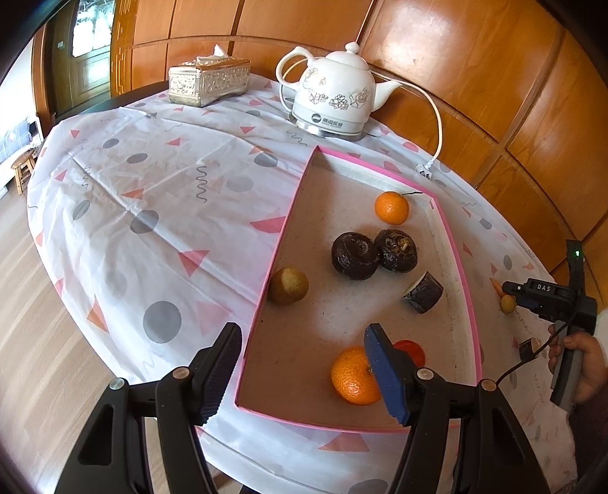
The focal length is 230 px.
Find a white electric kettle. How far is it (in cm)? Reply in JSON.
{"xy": [338, 93], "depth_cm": 30.8}
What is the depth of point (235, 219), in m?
0.209
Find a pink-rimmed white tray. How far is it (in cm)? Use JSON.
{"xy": [294, 344], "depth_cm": 15.2}
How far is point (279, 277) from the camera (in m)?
0.152
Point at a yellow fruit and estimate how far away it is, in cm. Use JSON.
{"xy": [288, 287], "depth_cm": 15.1}
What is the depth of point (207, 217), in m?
0.201
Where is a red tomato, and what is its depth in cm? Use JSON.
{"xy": [408, 344], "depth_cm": 14.9}
